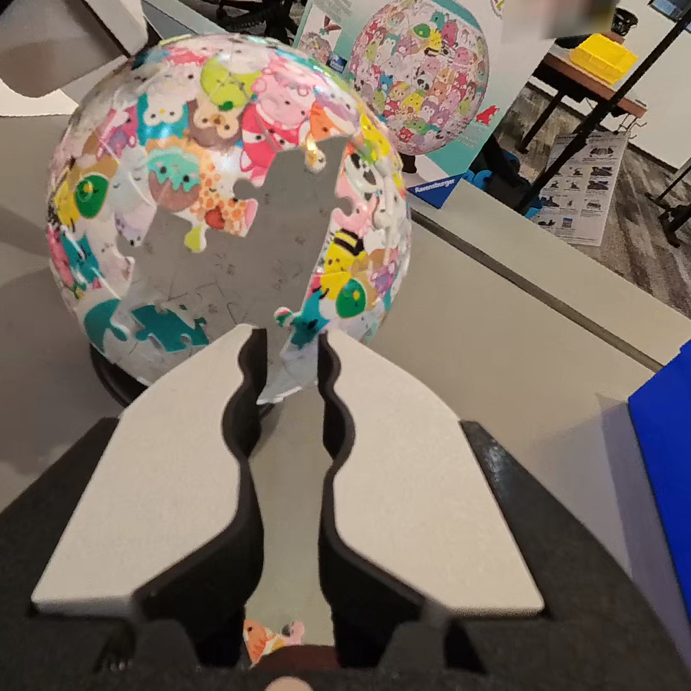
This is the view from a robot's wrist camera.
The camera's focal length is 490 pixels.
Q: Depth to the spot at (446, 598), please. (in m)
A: 0.063
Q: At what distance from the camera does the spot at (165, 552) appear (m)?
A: 0.064
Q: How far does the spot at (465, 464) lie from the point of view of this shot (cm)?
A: 8.6
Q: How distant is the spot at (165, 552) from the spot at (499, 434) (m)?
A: 0.257
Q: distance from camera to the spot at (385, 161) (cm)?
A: 15.3
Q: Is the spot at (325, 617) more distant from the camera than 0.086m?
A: yes
